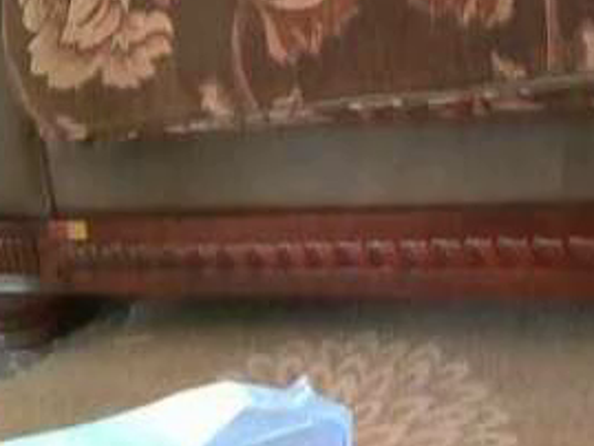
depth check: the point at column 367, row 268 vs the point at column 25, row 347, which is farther The point at column 25, row 347
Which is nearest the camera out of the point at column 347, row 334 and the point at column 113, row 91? The point at column 113, row 91
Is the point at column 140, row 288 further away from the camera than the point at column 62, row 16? Yes
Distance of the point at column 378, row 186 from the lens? 0.857 m
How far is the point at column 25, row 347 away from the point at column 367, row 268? 0.554 m
